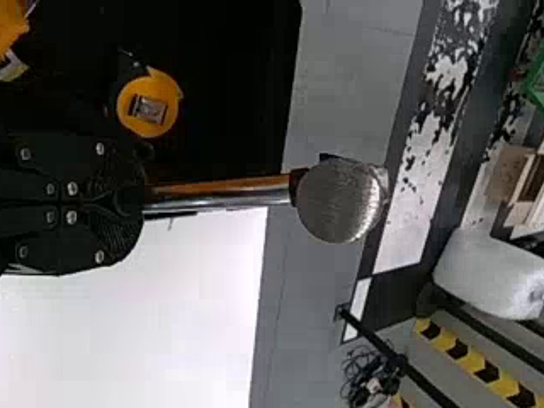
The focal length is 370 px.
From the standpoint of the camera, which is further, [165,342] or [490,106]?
[490,106]

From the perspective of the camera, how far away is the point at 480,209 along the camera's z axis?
95.66 inches

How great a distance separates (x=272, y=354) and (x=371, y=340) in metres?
0.49

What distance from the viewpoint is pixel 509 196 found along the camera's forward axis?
2.30m

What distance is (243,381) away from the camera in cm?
64.6

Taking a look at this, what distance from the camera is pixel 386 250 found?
6.704ft

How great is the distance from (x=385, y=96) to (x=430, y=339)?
1690 mm

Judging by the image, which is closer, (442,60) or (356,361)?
(442,60)

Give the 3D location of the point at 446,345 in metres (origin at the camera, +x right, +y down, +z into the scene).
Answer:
(1.110, 0.908, 2.381)

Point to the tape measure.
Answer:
(147, 102)

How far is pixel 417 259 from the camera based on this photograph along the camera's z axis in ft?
7.37

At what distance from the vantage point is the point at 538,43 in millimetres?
2080

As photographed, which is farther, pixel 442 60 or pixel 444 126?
pixel 444 126

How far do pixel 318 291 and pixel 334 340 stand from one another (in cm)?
43.0

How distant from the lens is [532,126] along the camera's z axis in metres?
2.39

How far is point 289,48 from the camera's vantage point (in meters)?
0.31

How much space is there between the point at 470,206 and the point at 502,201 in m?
0.40

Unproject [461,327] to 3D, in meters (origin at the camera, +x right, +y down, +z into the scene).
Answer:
(1.224, 0.800, 2.416)
